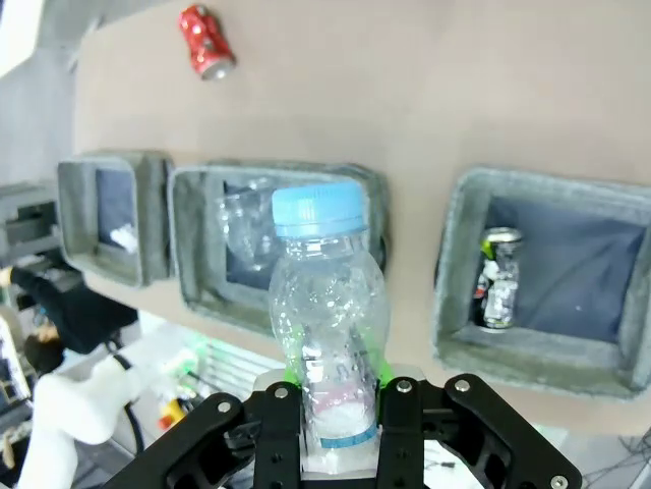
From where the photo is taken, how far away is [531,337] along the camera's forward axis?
0.395m

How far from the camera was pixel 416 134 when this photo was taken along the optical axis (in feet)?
1.365

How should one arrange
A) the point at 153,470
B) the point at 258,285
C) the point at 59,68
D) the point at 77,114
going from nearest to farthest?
the point at 153,470 → the point at 258,285 → the point at 77,114 → the point at 59,68

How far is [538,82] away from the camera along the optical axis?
34.6cm

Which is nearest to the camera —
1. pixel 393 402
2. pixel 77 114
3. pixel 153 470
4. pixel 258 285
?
pixel 153 470

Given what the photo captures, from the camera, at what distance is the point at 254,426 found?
9.7 centimetres

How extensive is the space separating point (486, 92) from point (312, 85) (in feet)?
0.725

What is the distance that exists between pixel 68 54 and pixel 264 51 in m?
2.538

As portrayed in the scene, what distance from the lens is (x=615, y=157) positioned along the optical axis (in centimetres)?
32.4

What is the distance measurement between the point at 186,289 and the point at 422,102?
1.453 ft

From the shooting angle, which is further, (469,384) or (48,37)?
(48,37)

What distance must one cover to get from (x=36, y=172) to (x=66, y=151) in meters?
0.536

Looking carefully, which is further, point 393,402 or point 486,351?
point 486,351

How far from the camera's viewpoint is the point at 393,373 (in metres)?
0.113

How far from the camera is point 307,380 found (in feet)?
0.348

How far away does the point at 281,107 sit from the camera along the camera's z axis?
18.77 inches

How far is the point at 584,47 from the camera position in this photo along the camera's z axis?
0.310m

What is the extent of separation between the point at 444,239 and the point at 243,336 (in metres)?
0.340

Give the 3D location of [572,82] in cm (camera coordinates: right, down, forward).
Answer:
(28.9, -20.1, 32.8)

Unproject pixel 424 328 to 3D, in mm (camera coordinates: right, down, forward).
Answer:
(128, 92, 453)

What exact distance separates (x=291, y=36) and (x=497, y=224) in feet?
1.201

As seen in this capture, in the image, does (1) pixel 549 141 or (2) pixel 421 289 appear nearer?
(1) pixel 549 141

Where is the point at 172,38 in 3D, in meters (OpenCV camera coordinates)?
(-0.261, -0.376, 0.530)
